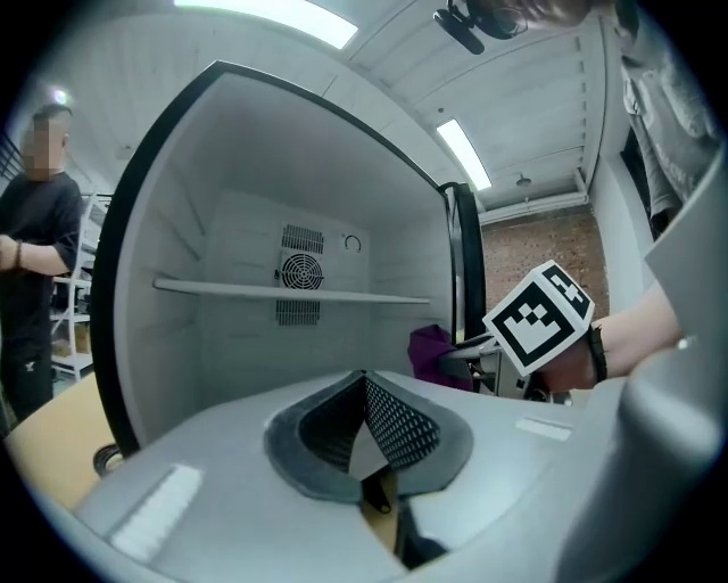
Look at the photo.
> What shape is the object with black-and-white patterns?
A cube
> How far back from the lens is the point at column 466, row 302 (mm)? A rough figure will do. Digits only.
263
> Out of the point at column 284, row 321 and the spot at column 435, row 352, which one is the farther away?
point at column 284, row 321
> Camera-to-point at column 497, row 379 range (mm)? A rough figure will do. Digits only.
131
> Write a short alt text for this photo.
A fisheye view from a gripper facing an open, empty fridge-like cabinet, with people on either side.
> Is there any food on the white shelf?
No, the shelf is empty.
